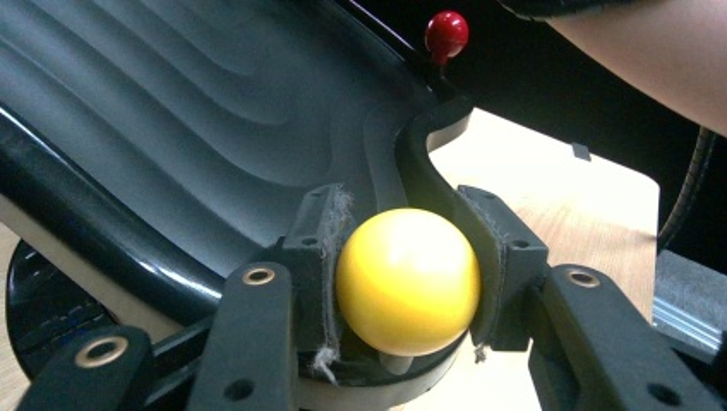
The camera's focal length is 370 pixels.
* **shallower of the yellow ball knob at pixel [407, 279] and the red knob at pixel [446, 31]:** The yellow ball knob
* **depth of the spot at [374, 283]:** 7cm
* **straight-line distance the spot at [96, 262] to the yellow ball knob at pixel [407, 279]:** 7cm
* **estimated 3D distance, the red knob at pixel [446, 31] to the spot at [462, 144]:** 20cm
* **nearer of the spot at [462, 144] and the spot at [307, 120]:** The spot at [307, 120]
